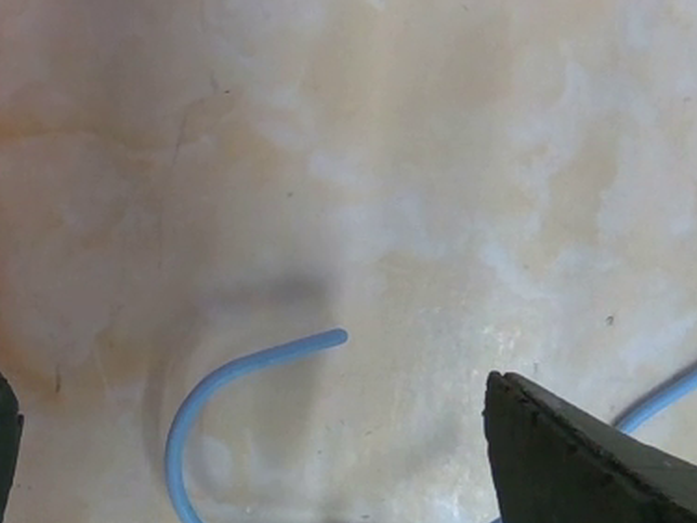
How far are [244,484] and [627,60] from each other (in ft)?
0.461

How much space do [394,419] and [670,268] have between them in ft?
0.263

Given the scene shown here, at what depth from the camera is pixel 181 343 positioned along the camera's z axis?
188 mm

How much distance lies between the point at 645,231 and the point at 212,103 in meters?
0.113

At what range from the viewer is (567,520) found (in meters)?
0.115

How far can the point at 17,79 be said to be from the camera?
0.175 meters

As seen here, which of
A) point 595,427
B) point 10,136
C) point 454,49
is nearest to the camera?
point 595,427

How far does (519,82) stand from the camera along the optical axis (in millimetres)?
202

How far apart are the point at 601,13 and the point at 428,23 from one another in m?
0.044

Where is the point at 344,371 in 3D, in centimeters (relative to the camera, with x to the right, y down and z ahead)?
(-0.2, 2.7, 19.7)

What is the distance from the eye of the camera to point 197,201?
18.6 cm

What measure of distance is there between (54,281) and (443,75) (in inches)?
4.11

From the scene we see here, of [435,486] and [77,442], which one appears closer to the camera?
[77,442]

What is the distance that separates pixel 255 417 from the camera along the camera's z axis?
193 millimetres

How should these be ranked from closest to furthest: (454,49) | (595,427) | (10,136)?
(595,427)
(10,136)
(454,49)

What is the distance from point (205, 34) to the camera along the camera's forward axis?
0.605ft

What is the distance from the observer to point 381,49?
0.636 feet

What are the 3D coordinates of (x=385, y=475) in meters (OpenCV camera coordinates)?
(0.009, 0.053, 0.201)

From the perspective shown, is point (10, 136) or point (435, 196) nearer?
point (10, 136)

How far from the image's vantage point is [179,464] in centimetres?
17.6

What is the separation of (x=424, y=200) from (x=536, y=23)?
5.0 cm

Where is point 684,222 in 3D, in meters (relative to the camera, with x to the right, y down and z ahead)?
(0.084, -0.010, 0.215)

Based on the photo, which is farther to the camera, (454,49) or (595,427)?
(454,49)
